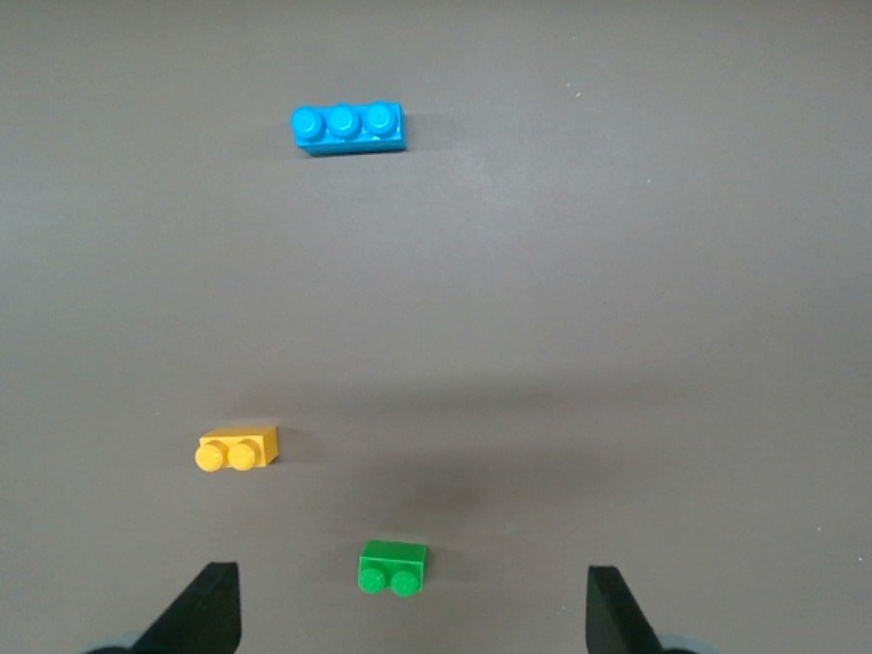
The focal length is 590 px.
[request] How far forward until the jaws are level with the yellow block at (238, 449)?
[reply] around 37.9 cm
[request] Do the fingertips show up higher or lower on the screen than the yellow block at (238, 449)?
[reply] lower
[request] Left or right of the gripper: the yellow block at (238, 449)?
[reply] left
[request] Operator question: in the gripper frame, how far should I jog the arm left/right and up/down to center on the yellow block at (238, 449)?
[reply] left by 19.1 cm, down by 5.9 cm
